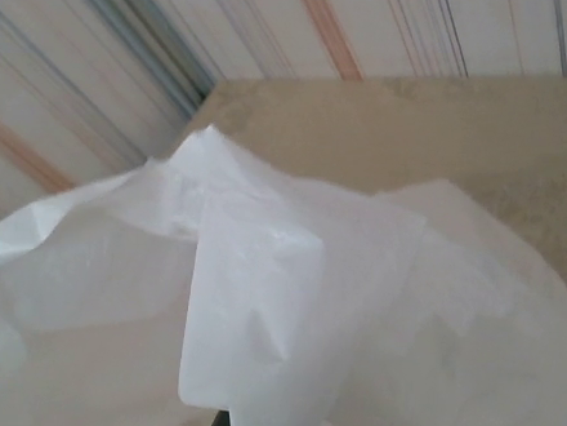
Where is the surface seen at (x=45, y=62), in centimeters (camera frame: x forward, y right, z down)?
(65.3, -31.1, -19.6)

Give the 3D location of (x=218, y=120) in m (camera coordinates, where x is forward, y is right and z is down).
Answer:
(0.716, -0.092, -0.128)

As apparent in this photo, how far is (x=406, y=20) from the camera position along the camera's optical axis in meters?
0.511

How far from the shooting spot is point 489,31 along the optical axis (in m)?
0.474

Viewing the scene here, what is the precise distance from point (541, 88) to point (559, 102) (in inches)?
1.04

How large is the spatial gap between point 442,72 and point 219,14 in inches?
11.40

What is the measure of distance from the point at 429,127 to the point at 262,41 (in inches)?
10.14

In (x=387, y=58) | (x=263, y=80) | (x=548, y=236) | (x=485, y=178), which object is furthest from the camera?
(x=263, y=80)

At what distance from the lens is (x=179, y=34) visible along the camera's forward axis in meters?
0.739

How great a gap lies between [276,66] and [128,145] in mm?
254

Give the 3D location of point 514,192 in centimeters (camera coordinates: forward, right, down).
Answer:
(42.3, 18.5, -1.5)

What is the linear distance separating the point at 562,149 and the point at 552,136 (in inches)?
0.66

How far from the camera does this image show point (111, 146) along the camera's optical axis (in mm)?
740

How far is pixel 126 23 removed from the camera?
72.5 cm

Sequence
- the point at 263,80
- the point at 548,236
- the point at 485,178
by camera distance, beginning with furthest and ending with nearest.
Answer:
the point at 263,80 → the point at 485,178 → the point at 548,236

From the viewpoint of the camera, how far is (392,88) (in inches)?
22.56

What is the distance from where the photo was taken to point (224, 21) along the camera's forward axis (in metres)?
0.658

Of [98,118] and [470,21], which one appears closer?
[470,21]

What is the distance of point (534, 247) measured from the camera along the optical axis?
388mm

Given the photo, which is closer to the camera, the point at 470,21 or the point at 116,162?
the point at 470,21

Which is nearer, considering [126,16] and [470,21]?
[470,21]

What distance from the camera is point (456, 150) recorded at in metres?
0.479

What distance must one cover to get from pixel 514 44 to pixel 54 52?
21.33 inches
